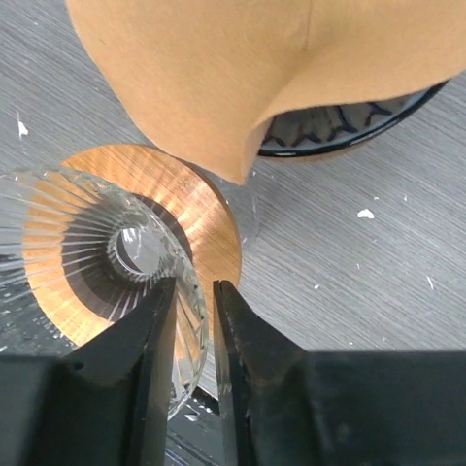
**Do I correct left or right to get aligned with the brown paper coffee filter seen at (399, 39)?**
right

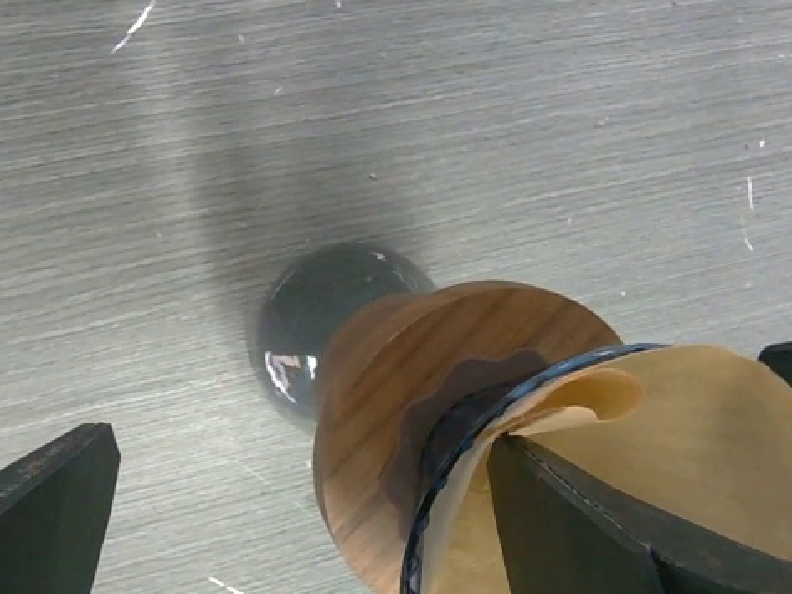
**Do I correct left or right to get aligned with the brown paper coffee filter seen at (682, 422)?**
right

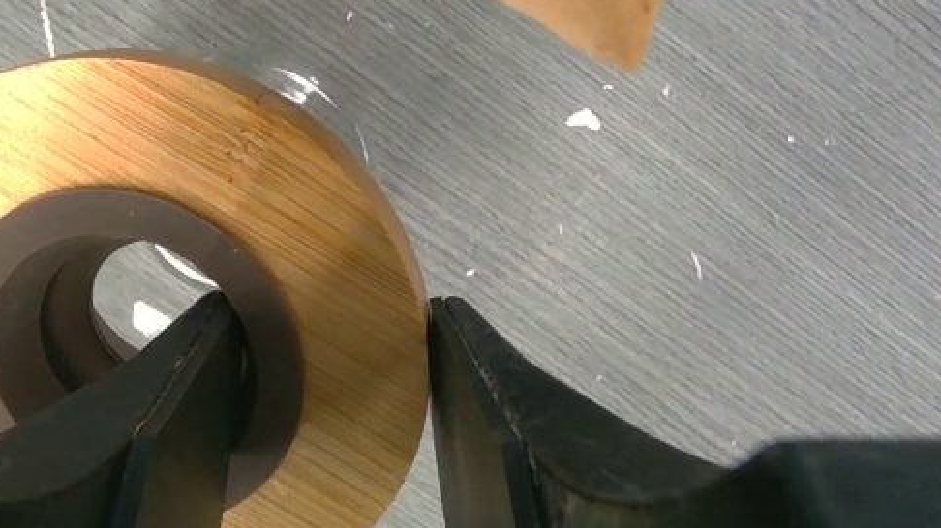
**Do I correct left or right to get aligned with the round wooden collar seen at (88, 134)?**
left

